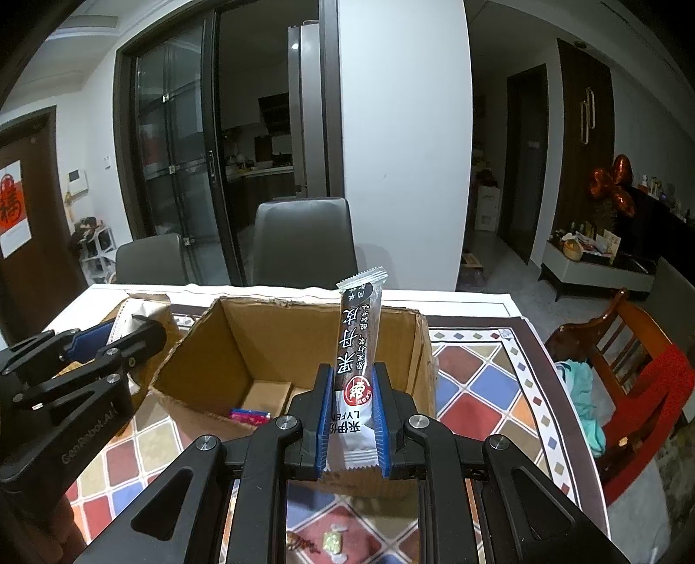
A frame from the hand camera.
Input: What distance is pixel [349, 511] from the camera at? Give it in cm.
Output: I'd say 21.6 cm.
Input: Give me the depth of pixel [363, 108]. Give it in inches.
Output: Its depth is about 37.9 in.
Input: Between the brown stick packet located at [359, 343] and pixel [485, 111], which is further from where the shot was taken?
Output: Looks like pixel [485, 111].
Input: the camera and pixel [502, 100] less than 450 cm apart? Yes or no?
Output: yes
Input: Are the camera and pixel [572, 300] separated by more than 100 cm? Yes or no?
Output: yes
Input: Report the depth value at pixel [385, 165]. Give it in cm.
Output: Somewhere near 110.7 cm.
